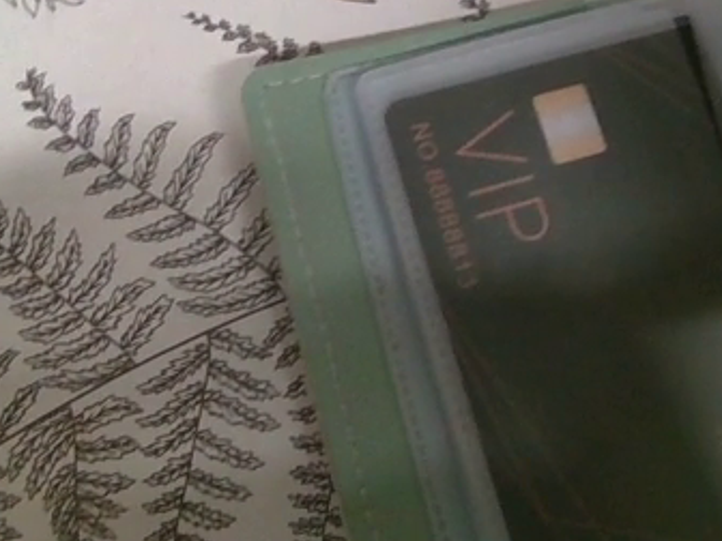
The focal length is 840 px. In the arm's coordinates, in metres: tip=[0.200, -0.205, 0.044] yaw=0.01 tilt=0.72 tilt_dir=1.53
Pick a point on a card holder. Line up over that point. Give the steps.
Card holder: at (301, 278)
Where the gripper would land: (391, 439)
Offset right in the picture ≈ -0.013 m
Offset up in the picture ≈ 0.023 m
Picture right, in the arm's axes = (cos(yaw), sin(yaw)) = (cos(0.01), sin(0.01)) = (1.000, 0.010)
Picture up, in the arm's axes = (-sin(yaw), cos(yaw)) = (-0.010, 1.000)
Move = offset right × picture right + offset up × picture up = -0.013 × (1.000, 0.010) + 0.023 × (-0.010, 1.000) = (-0.013, 0.023) m
Target = tip + move = (0.200, -0.205) + (-0.013, 0.023) = (0.187, -0.182) m
Distance to move = √((-0.013)² + 0.023²) = 0.026 m
Lined up before moving (within 0.02 m)? 0.026 ≥ 0.02, so no
